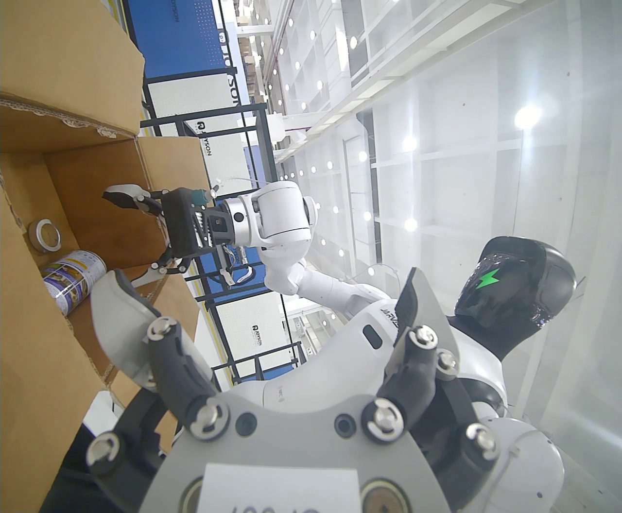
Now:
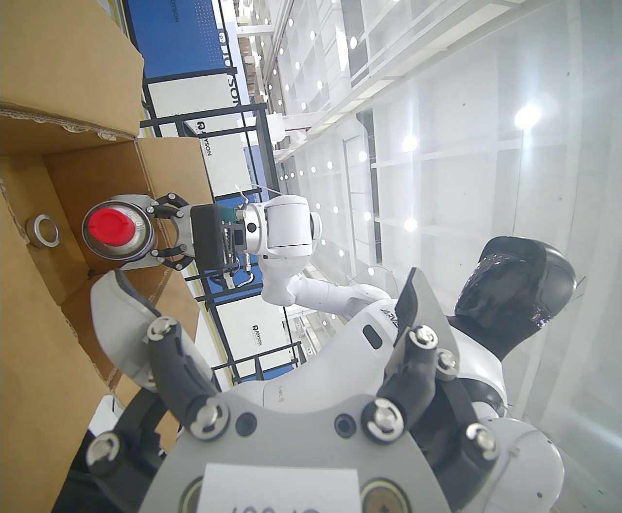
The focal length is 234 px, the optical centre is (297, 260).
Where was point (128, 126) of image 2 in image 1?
[128, 123]
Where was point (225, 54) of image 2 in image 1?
[225, 54]
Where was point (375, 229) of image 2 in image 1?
[375, 229]
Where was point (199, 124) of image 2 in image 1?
[199, 124]
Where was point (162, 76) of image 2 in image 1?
[162, 76]
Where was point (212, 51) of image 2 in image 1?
[212, 51]
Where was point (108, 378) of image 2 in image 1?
[104, 373]
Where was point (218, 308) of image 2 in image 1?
[218, 308]
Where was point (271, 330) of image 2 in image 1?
[271, 330]
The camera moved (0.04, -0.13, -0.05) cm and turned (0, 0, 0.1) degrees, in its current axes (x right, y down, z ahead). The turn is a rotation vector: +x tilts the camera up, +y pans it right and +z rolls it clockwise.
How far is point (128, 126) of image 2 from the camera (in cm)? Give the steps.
Same point in image 1: (128, 123)
Lens distortion: too large to triangulate
Estimated depth ≈ 32.5 cm
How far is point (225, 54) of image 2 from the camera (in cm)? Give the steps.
Same point in image 1: (225, 54)
Lens distortion: too large to triangulate
Estimated depth ≈ 257.4 cm
